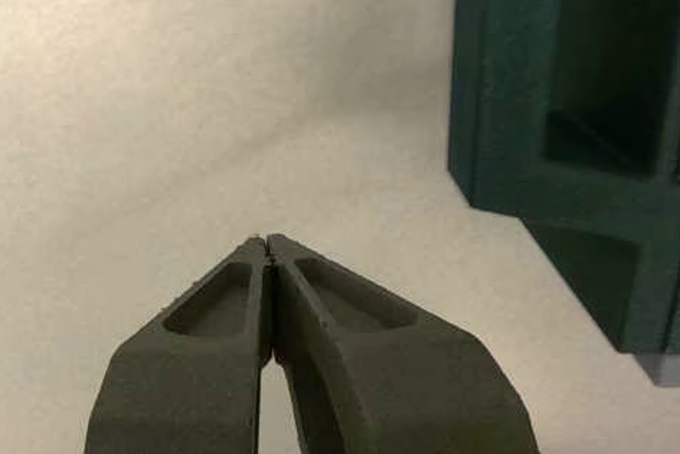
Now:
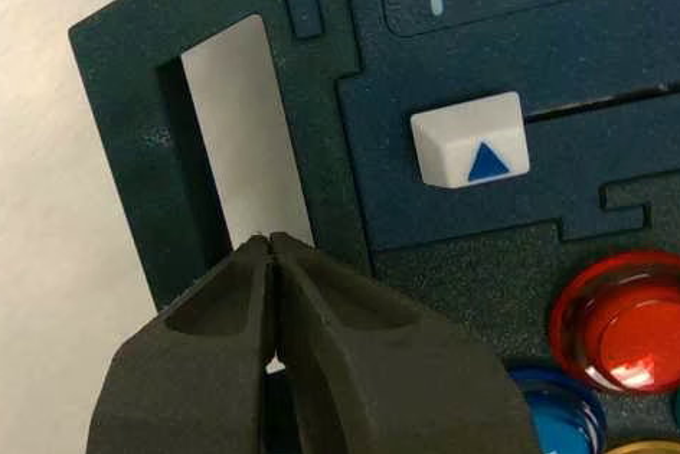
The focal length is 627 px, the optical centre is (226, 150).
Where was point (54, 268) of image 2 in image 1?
[120, 60]
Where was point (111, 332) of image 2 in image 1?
[169, 138]
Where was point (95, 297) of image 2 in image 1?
[159, 97]
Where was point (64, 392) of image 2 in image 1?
[106, 202]
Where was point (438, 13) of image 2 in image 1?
out of view
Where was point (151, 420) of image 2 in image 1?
on the gripper
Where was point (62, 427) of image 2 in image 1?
[97, 241]
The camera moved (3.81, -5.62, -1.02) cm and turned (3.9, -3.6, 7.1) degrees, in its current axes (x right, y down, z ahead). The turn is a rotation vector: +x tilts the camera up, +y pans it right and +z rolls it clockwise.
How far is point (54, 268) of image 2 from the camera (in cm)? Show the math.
Match in image 1: (120, 60)
Lens distortion: small
Without the rotation = (120, 60) rotated by (-3.9, 3.6, -7.1) degrees = (153, 115)
Disparity in y = 115 − 268 = -153 px
Pixels from centre = 115 − 150 = -35 px
Depth = (focal length × move down − pixels from centre × move ahead) / disparity = (627 × (-5.62) − (-35) × (-1.02)) / (-153) = (-3523.74 − 35.7) / (-153) = -3559.44 / (-153) = 23.3 cm
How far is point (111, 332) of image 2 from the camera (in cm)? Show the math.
Match in image 1: (169, 138)
Lens distortion: small
Without the rotation = (169, 138) rotated by (-3.9, 3.6, -7.1) degrees = (210, 185)
Disparity in y = 185 − 332 = -147 px
Pixels from centre = 185 − 150 = 35 px
Depth = (focal length × move down − pixels from centre × move ahead) / disparity = (627 × (-5.62) − 35 × (-1.02)) / (-147) = (-3523.74 − (-35.7)) / (-147) = -3488.04 / (-147) = 23.7 cm
